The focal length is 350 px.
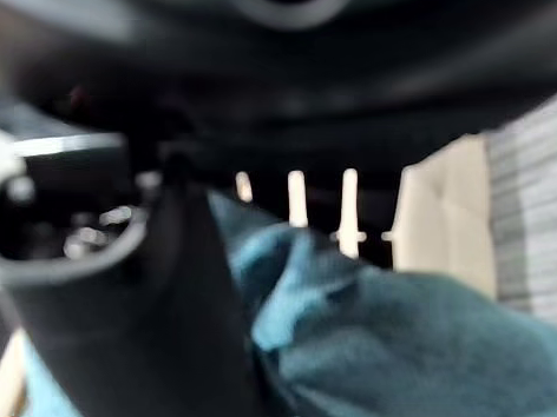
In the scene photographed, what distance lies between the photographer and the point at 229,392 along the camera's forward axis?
0.077 metres

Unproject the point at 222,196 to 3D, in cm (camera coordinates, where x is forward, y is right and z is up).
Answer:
(11.4, -1.7, 0.4)

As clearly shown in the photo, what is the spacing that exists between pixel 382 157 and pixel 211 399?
6.4 centimetres

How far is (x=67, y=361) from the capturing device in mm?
61

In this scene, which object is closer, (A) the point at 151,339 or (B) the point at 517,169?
(A) the point at 151,339

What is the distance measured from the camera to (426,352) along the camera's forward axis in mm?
90

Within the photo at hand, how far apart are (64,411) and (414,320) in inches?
4.32

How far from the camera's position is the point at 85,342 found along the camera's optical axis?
5.9cm

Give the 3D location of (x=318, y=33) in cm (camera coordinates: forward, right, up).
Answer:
(4.7, 0.5, 2.2)

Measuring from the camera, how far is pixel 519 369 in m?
0.083

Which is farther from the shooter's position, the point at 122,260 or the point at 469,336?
the point at 469,336

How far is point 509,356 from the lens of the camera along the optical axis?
8.5 cm

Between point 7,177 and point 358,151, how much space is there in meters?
0.060

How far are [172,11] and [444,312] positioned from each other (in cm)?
9.2

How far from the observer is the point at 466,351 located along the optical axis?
0.290 feet

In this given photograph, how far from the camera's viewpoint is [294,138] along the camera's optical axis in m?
0.064

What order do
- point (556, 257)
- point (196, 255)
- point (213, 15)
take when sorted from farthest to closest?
point (556, 257)
point (196, 255)
point (213, 15)

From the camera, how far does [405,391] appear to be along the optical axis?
8.8 cm

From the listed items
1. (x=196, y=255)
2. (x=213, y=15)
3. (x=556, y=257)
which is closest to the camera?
(x=213, y=15)

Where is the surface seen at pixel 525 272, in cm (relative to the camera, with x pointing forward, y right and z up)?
(66.8, 50.3, -13.0)

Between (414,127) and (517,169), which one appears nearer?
(414,127)

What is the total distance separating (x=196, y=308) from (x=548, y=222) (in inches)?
32.37

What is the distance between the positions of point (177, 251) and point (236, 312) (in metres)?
0.024
